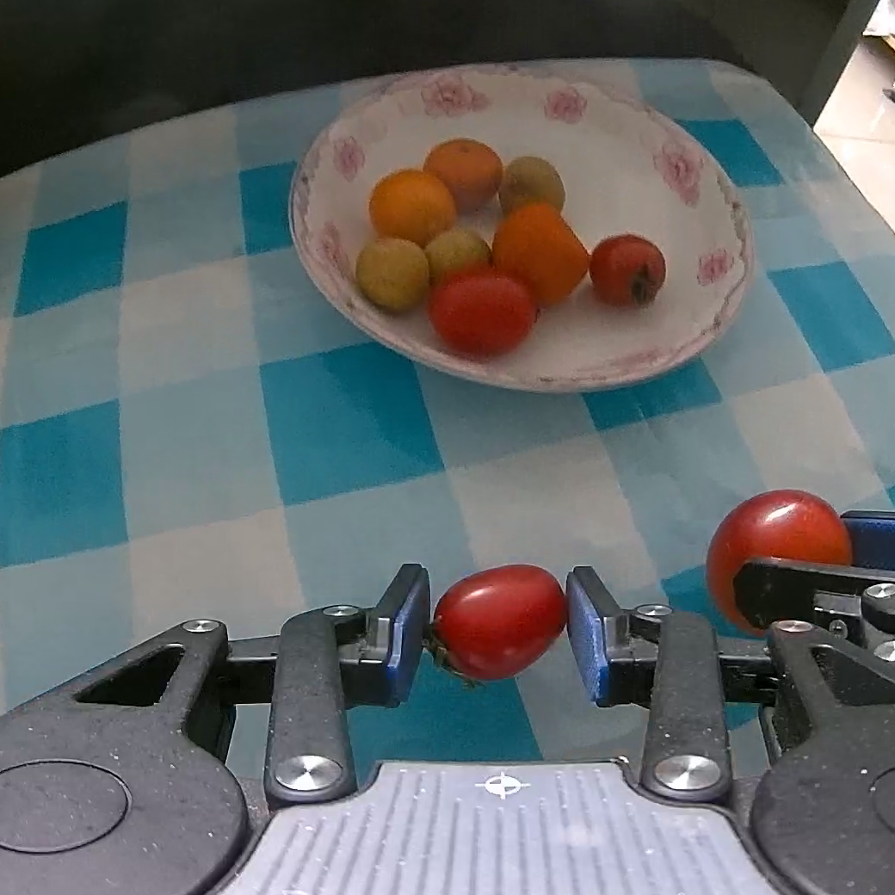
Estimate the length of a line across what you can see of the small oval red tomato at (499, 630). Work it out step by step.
True size: about 2.6 cm
Endpoints: (486, 570), (510, 677)
Apparent size = sqrt((510 - 486)^2 + (677 - 570)^2) = 110 px
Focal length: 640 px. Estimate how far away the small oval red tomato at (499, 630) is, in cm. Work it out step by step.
Distance = focal length * true size / apparent size = 640 * 2.6 / 110 = 15.1 cm
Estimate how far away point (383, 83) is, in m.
0.299
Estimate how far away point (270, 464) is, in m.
0.208
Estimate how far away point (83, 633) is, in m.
0.169
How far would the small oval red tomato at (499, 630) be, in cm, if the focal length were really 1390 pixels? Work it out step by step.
Distance = focal length * true size / apparent size = 1390 * 2.6 / 110 = 32.9 cm
